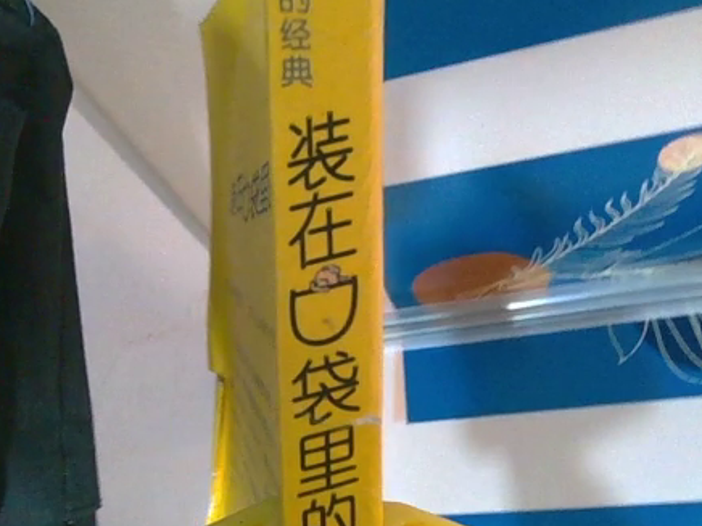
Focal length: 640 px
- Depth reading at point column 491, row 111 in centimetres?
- Roughly 50.9 centimeters.
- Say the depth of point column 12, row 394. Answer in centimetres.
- Roughly 23.6 centimeters from the viewpoint.
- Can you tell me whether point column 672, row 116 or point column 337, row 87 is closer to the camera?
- The nearer one is point column 337, row 87.
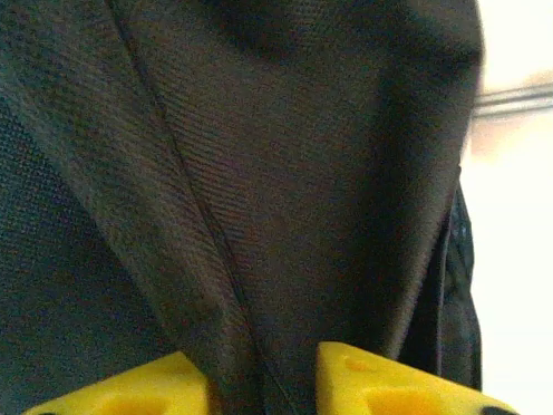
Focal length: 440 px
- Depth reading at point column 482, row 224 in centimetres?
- Roughly 70.7 centimeters.
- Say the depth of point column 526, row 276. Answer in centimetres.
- Roughly 66.3 centimeters from the viewpoint.
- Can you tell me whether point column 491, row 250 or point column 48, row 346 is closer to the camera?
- The nearer one is point column 48, row 346.
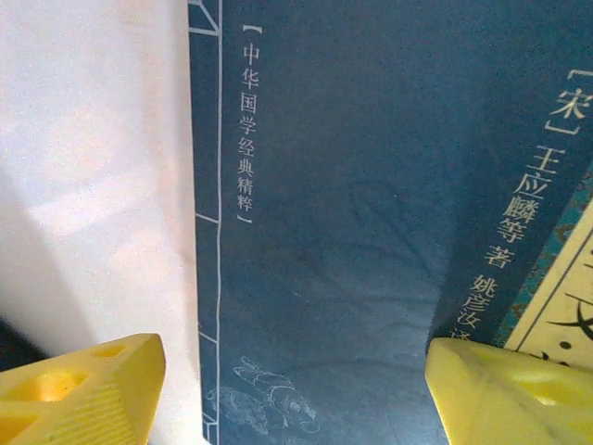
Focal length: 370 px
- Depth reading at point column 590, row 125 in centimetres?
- Roughly 6.1 centimeters.
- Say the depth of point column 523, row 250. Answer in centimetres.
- Roughly 7.4 centimeters from the viewpoint.
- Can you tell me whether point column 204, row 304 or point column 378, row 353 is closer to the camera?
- The nearer one is point column 378, row 353.
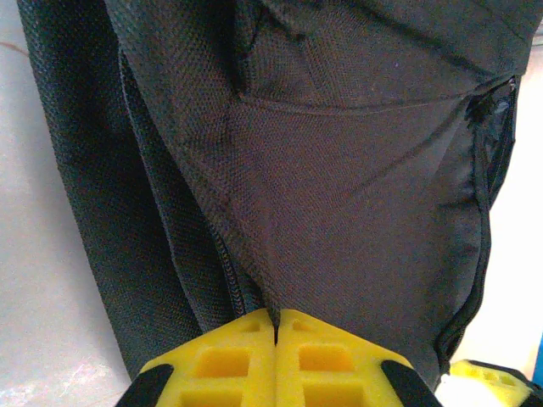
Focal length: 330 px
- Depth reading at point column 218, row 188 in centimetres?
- Roughly 9.7 centimeters.
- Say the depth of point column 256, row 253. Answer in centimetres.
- Roughly 10.0 centimeters from the viewpoint.
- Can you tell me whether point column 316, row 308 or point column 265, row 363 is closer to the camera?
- The nearer one is point column 265, row 363.
